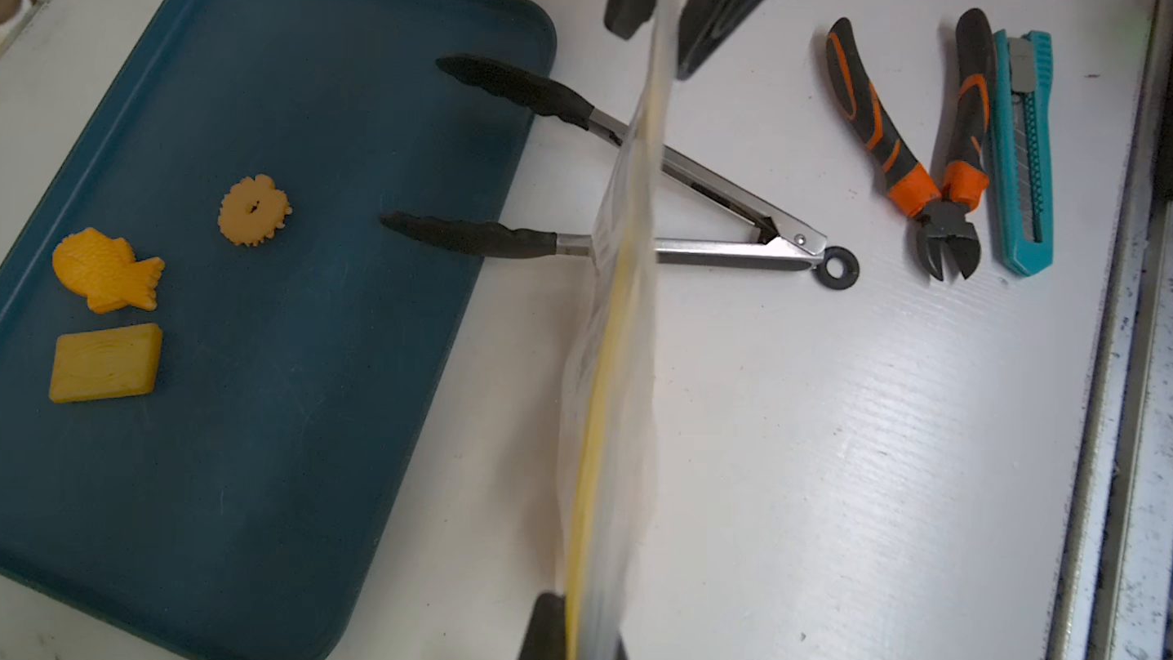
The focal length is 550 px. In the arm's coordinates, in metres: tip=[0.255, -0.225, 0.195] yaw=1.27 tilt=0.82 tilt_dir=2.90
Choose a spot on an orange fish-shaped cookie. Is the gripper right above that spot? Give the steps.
Orange fish-shaped cookie: at (99, 269)
Going straight down, the gripper lands at: (599, 559)
Gap right in the image ~ -0.276 m
Gap up in the image ~ 0.143 m
Image right, in the arm's axes = (cos(yaw), sin(yaw)) = (cos(1.27), sin(1.27)) = (0.296, 0.955)
Image up, in the arm's axes = (-sin(yaw), cos(yaw)) = (-0.955, 0.296)
Move = gap right * image right + gap up * image up = -0.276 * (0.296, 0.955) + 0.143 * (-0.955, 0.296) = (-0.218, -0.221) m
Target = tip + move = (0.255, -0.225) + (-0.218, -0.221) = (0.037, -0.446) m
Distance to move = sqrt((-0.218)**2 + (-0.221)**2) = 0.310 m
Lined up (within 0.02 m)? 0.310 >= 0.02, so no
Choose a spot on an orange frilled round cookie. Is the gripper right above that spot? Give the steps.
Orange frilled round cookie: at (252, 212)
Going straight down, the gripper lands at: (599, 559)
Gap right in the image ~ -0.200 m
Gap up in the image ~ 0.178 m
Image right, in the arm's axes = (cos(yaw), sin(yaw)) = (cos(1.27), sin(1.27)) = (0.296, 0.955)
Image up, in the arm's axes = (-sin(yaw), cos(yaw)) = (-0.955, 0.296)
Move = gap right * image right + gap up * image up = -0.200 * (0.296, 0.955) + 0.178 * (-0.955, 0.296) = (-0.229, -0.138) m
Target = tip + move = (0.255, -0.225) + (-0.229, -0.138) = (0.026, -0.363) m
Distance to move = sqrt((-0.229)**2 + (-0.138)**2) = 0.267 m
Lined up (within 0.02 m)? 0.267 >= 0.02, so no
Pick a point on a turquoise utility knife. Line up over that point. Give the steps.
Turquoise utility knife: at (1025, 62)
Going straight down, the gripper lands at: (599, 559)
Gap right in the image ~ 0.252 m
Gap up in the image ~ 0.247 m
Image right, in the arm's axes = (cos(yaw), sin(yaw)) = (cos(1.27), sin(1.27)) = (0.296, 0.955)
Image up, in the arm's axes = (-sin(yaw), cos(yaw)) = (-0.955, 0.296)
Move = gap right * image right + gap up * image up = 0.252 * (0.296, 0.955) + 0.247 * (-0.955, 0.296) = (-0.161, 0.314) m
Target = tip + move = (0.255, -0.225) + (-0.161, 0.314) = (0.094, 0.089) m
Distance to move = sqrt((-0.161)**2 + 0.314**2) = 0.353 m
Lined up before moving (within 0.02 m)? 0.353 >= 0.02, so no
